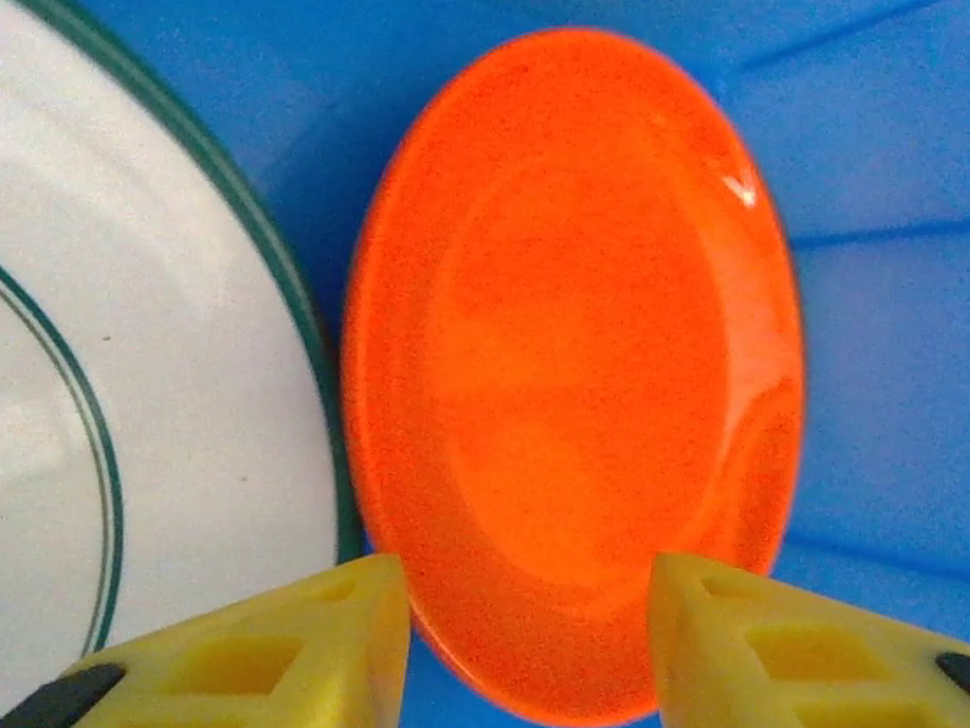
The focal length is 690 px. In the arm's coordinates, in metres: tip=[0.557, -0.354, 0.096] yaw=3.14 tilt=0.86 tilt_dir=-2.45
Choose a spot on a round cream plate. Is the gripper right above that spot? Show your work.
Round cream plate: pixel (151, 469)
Spot straight below the gripper: (390, 541)
Gap right in the image ≈ -0.035 m
Gap up in the image ≈ 0.015 m
Image right, in the arm's axes = (cos(yaw), sin(yaw)) = (cos(3.14), sin(3.14)) = (-1.000, 0.002)
Image up, in the arm's axes = (-sin(yaw), cos(yaw)) = (-0.002, -1.000)
Move = gap right * image right + gap up * image up = -0.035 * (-1.000, 0.002) + 0.015 * (-0.002, -1.000) = (0.035, -0.015) m
Goal = tip + move = (0.557, -0.354) + (0.035, -0.015) = (0.592, -0.369) m
Distance to move = sqrt(0.035^2 + (-0.015)^2) = 0.038 m
Lined up (within 0.02 m)? 0.038 >= 0.02, so no
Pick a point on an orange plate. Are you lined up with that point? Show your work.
Orange plate: pixel (576, 360)
Spot straight below the gripper: (390, 541)
Gap right in the image ≈ 0.056 m
Gap up in the image ≈ 0.032 m
Image right, in the arm's axes = (cos(yaw), sin(yaw)) = (cos(3.14), sin(3.14)) = (-1.000, 0.002)
Image up, in the arm's axes = (-sin(yaw), cos(yaw)) = (-0.002, -1.000)
Move = gap right * image right + gap up * image up = 0.056 * (-1.000, 0.002) + 0.032 * (-0.002, -1.000) = (-0.056, -0.032) m
Goal = tip + move = (0.557, -0.354) + (-0.056, -0.032) = (0.501, -0.386) m
Distance to move = sqrt((-0.056)^2 + (-0.032)^2) = 0.064 m
Lined up (within 0.02 m)? 0.064 >= 0.02, so no
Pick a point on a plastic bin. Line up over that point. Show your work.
Plastic bin: pixel (879, 51)
Spot straight below the gripper: (390, 541)
Gap right in the image ≈ 0.133 m
Gap up in the image ≈ 0.115 m
Image right, in the arm's axes = (cos(yaw), sin(yaw)) = (cos(3.14), sin(3.14)) = (-1.000, 0.002)
Image up, in the arm's axes = (-sin(yaw), cos(yaw)) = (-0.002, -1.000)
Move = gap right * image right + gap up * image up = 0.133 * (-1.000, 0.002) + 0.115 * (-0.002, -1.000) = (-0.133, -0.115) m
Goal = tip + move = (0.557, -0.354) + (-0.133, -0.115) = (0.424, -0.469) m
Distance to move = sqrt((-0.133)^2 + (-0.115)^2) = 0.176 m
Already lined up (within 0.02 m)? 0.176 >= 0.02, so no
